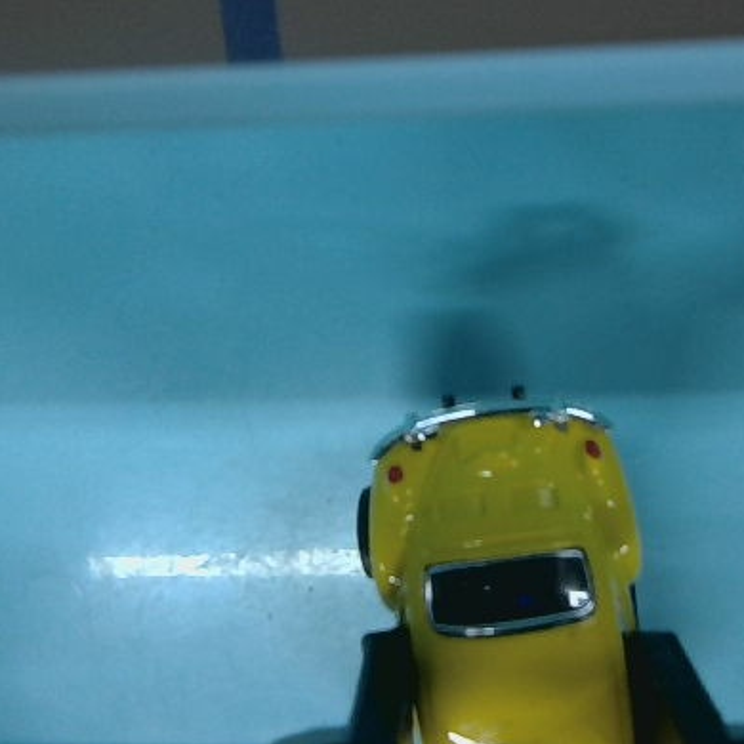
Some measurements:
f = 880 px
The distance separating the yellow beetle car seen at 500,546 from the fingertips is 3.4 cm.
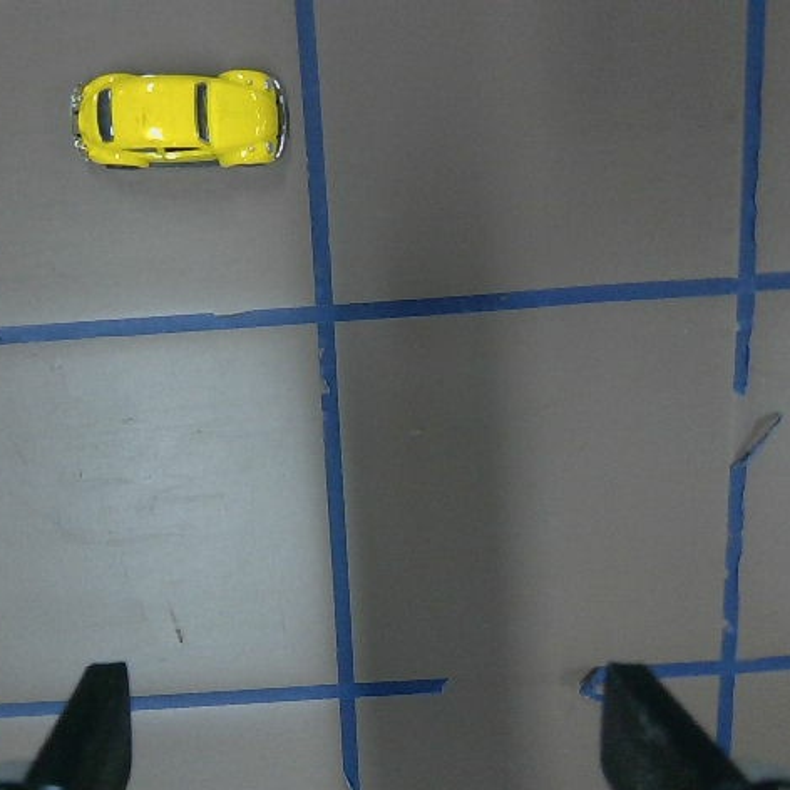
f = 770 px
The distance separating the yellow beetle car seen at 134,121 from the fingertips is 32.7 cm.
